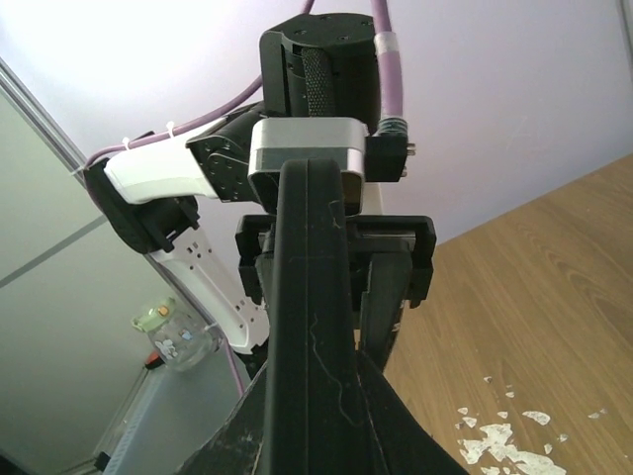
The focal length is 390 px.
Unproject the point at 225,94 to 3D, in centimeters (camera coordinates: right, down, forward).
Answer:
(-17.7, -27.4, 73.3)

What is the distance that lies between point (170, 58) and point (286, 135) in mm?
690

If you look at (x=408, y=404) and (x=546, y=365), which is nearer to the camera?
(x=546, y=365)

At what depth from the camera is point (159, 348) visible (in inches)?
35.54

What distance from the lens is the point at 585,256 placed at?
1.851ft

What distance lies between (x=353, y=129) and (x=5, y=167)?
98.0 centimetres

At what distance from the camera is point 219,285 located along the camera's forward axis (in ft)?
1.732

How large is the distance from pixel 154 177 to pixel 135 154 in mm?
33

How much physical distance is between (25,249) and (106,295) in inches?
8.28

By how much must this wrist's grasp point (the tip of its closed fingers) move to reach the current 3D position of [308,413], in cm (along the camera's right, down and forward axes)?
(-0.2, -0.8, -4.1)

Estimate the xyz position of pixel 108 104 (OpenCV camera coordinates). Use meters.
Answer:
(-0.407, -0.261, 0.744)

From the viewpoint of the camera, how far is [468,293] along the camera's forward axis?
2.074ft

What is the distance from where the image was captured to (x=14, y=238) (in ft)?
2.962

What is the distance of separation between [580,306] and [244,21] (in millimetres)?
691

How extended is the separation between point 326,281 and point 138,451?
878 millimetres

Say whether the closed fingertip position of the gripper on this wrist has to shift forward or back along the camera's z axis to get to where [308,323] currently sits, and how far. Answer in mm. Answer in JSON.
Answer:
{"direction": "back", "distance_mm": 31}

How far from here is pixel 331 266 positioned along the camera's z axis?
0.072 metres

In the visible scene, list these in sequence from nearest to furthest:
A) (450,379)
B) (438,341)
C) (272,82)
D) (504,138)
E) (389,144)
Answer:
(389,144) < (272,82) < (450,379) < (438,341) < (504,138)

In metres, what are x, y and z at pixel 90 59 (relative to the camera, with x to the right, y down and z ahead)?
(-0.422, -0.332, 0.710)

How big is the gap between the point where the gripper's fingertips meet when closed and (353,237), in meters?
0.099

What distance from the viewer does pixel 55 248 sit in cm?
91.5

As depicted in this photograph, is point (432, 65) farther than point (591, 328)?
Yes

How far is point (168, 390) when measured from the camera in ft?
2.945

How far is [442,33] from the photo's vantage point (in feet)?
2.233

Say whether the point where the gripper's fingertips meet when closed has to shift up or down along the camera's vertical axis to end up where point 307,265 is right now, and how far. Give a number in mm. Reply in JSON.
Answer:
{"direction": "up", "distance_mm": 28}

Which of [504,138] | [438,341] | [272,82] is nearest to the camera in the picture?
[272,82]

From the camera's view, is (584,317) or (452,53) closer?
(584,317)
